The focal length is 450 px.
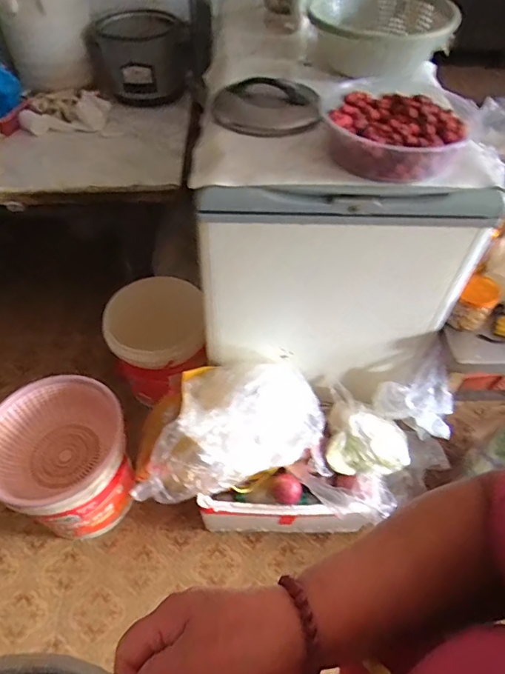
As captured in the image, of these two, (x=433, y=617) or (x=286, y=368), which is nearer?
(x=433, y=617)

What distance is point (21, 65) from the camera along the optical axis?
1500 millimetres

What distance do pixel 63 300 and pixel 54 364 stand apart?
0.292m

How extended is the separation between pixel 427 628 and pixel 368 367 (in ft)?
3.330

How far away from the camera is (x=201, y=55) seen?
62.87 inches

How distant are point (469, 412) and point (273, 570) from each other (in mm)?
998

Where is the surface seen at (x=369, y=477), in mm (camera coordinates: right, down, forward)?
(311, 372, 1196)

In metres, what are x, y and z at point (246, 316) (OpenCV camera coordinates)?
(-0.015, -0.050, 1.100)

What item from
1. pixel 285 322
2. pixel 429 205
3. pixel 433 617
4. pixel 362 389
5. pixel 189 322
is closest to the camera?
pixel 433 617

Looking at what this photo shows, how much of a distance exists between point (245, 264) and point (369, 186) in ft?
0.959

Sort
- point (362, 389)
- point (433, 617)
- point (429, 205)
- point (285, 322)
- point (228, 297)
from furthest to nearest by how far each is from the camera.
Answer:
point (362, 389) > point (285, 322) > point (228, 297) > point (429, 205) > point (433, 617)

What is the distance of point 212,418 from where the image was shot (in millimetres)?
1043

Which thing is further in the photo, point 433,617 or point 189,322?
point 189,322

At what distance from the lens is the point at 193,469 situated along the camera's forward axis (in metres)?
0.947

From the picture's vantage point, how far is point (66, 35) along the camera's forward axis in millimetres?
1459

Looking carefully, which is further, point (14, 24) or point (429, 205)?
point (14, 24)

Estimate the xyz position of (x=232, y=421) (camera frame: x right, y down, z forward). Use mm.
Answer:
(-42, 178, 956)

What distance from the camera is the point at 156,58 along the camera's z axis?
1.592 metres

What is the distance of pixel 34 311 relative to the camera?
1.950 m

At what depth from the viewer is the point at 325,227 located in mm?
882

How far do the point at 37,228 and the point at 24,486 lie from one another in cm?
119.8

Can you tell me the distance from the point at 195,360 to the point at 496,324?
84.8 cm

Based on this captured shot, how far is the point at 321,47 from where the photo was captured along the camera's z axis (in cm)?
115.9
